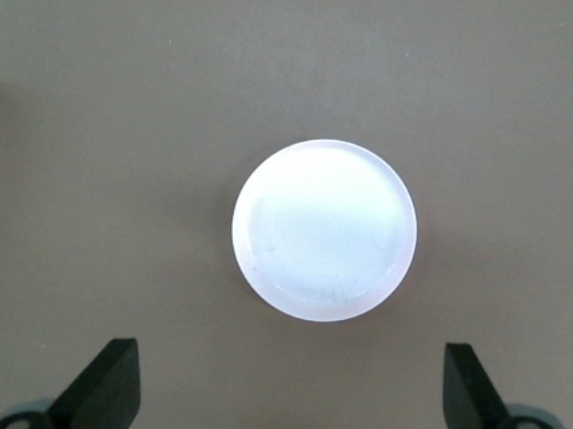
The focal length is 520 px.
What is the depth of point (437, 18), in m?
0.53
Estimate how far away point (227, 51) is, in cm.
53.0
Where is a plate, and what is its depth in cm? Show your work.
Location: (324, 218)
Edges: (232, 230), (416, 230)
Apparent span = 416 - 232 = 184 px
Actual span ≈ 18.6 cm
Depth = focal length · actual span / apparent span = 520 · 18.6 / 184 = 52.6 cm
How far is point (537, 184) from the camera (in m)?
0.54
